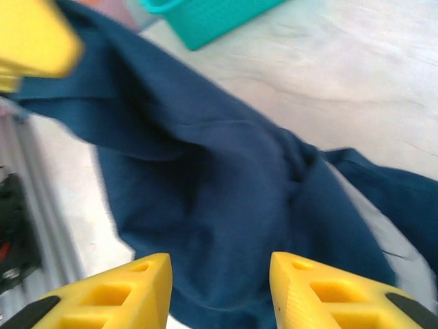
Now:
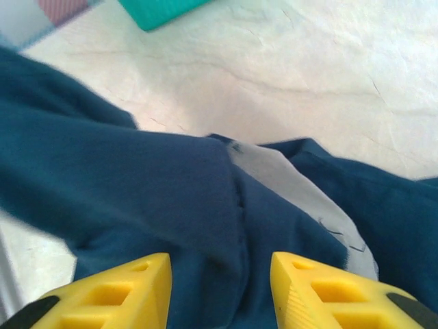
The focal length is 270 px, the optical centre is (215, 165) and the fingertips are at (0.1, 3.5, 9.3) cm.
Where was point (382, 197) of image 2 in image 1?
[429, 204]
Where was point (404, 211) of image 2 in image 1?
out of view
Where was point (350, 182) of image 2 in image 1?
[395, 190]
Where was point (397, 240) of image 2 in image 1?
out of view
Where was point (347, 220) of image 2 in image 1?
[393, 228]
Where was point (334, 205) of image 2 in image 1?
[378, 210]
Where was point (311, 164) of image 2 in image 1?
[353, 172]
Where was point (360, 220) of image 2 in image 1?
[408, 228]
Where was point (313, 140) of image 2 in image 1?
[355, 150]
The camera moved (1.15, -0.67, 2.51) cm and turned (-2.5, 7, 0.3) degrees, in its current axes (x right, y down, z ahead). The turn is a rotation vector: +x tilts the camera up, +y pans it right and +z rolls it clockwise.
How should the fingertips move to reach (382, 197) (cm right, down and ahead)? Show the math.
Same point in image 1: (429, 204)
Lens distortion: small
Corrected for the turn = (429, 204) rotated by (2.5, -7, -0.3) degrees = (379, 188)
Disparity in y = 188 - 197 = -9 px, too small to triangulate
Depth by eye: about 22.4 cm
Right of the camera: about 14.0 cm
Down from the camera: about 2.6 cm
From the fingertips = (right, down, depth) - fingertips = (14.0, 2.6, 22.4) - (0.1, 3.5, 9.3) = (13.9, -0.9, 13.1) cm
Between the fingers? no
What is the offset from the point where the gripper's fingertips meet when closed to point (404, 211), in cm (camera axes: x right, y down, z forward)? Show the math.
Same point in image 1: out of view, so can't triangulate
Depth by eye: about 20.8 cm
Right of the camera: about 14.7 cm
Down from the camera: about 3.6 cm
From the fingertips = (right, down, depth) - fingertips = (14.7, 3.6, 20.8) - (0.1, 3.5, 9.3) = (14.6, 0.1, 11.5) cm
Between the fingers? no
